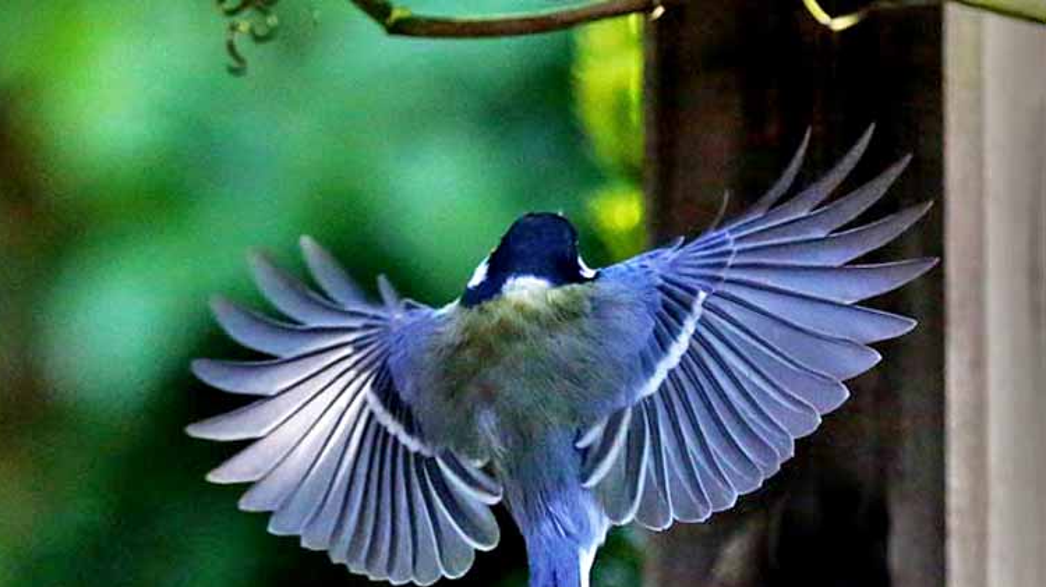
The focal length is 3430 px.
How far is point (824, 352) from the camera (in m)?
0.85
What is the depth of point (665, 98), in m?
0.93
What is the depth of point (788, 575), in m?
0.92
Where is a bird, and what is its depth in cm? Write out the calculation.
Position in the image: (555, 402)
Edges: (215, 480), (935, 262)
Size in the image = √((935 - 215)² + (480 - 262)²) = 752 px
True size ≈ 20.5 cm
Depth = focal length · true size / size in the image = 3430 · 20.5 / 752 = 93.5 cm
